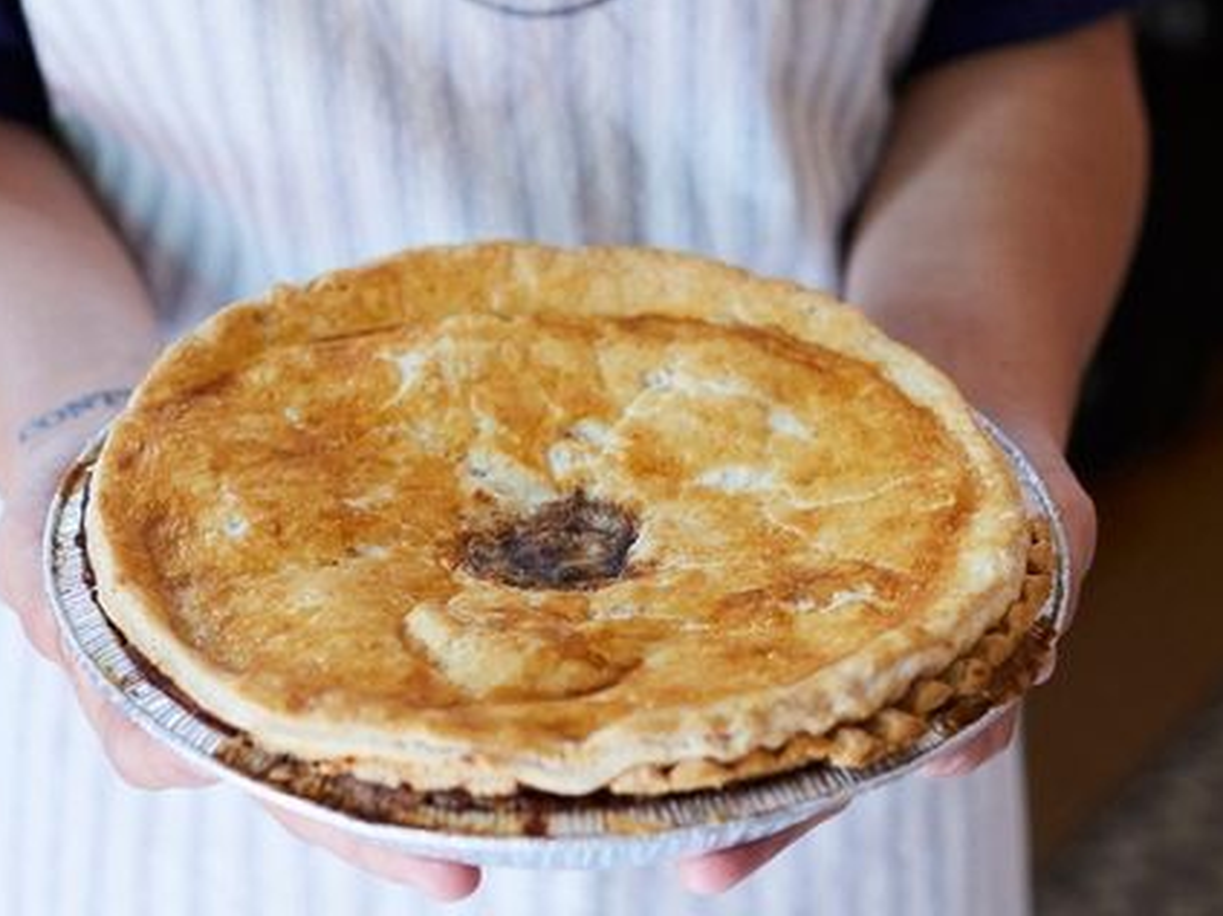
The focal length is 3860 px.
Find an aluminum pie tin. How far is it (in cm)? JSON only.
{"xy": [487, 827], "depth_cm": 89.9}
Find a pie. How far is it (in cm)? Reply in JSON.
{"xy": [562, 530], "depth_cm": 102.5}
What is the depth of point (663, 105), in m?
1.165
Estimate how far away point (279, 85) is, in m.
1.141
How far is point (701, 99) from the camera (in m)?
1.164
